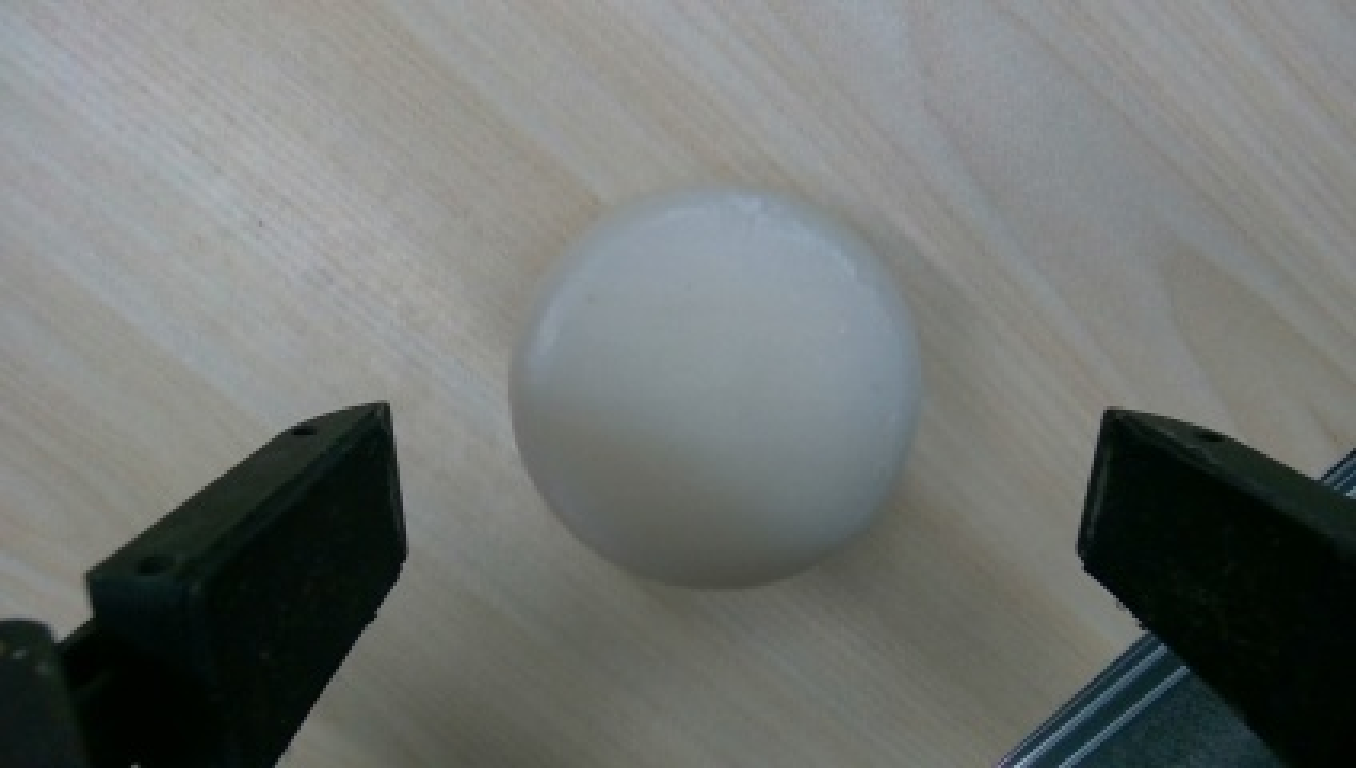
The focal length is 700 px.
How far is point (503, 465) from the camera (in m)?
0.146
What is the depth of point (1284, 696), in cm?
6.5
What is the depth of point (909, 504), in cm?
14.7
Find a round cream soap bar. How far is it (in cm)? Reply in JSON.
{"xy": [714, 379], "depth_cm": 10.2}
